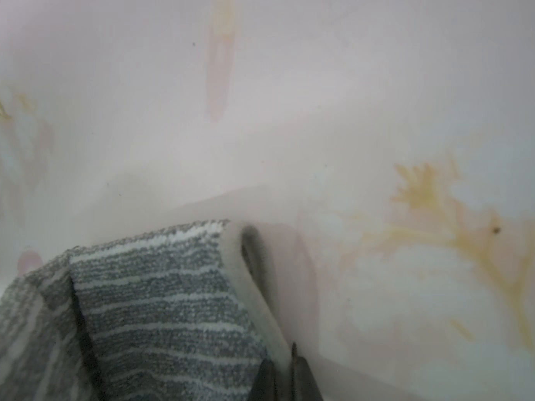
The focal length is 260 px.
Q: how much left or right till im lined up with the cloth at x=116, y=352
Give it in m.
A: For the cloth at x=116, y=352: 0.080 meters left.
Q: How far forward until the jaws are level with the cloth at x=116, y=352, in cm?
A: Around 2.3 centimeters forward.
